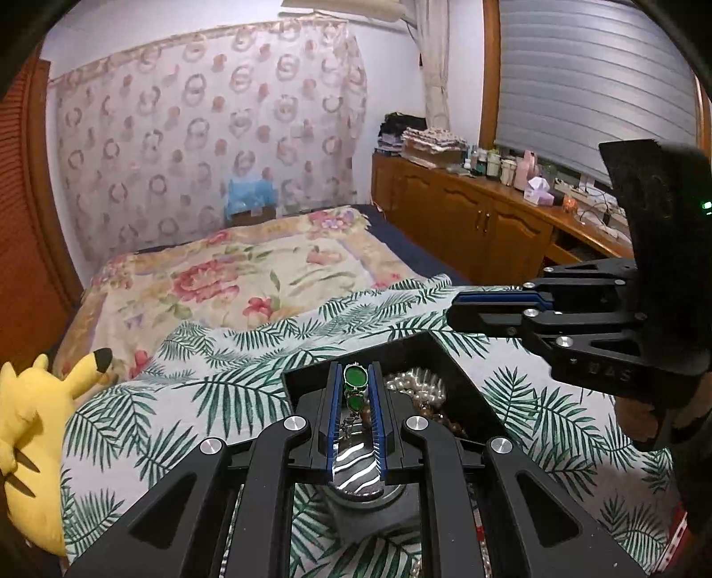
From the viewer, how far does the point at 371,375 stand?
0.370 ft

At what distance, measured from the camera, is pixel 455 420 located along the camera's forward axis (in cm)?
20.4

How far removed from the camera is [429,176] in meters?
1.524

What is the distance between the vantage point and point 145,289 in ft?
2.723

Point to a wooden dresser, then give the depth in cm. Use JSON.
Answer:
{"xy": [467, 222], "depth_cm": 137.1}

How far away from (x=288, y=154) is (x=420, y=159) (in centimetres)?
91.1

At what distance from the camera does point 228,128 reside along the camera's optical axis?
139.8 cm

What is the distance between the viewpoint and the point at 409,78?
1.614m

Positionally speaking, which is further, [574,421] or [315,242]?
[315,242]

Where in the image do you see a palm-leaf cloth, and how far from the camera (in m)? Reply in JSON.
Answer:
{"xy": [214, 391], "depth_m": 0.229}

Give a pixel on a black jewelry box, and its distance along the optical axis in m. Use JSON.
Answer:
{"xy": [445, 358], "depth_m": 0.210}

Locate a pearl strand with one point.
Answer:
(418, 387)

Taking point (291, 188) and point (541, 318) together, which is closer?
point (541, 318)

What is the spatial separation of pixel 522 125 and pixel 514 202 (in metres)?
0.726

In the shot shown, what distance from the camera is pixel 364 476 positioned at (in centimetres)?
17.3

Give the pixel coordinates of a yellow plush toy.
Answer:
(40, 427)

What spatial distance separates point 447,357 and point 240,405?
0.187 meters

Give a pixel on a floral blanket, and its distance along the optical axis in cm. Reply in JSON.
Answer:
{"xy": [249, 276], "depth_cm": 91.7}

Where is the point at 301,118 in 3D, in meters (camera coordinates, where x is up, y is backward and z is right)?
(1.284, -1.565, -0.372)

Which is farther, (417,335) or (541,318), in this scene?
(417,335)

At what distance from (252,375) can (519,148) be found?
1.890 meters

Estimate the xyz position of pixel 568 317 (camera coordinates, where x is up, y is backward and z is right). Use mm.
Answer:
(-7, -98, 98)

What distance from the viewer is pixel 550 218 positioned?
0.922m
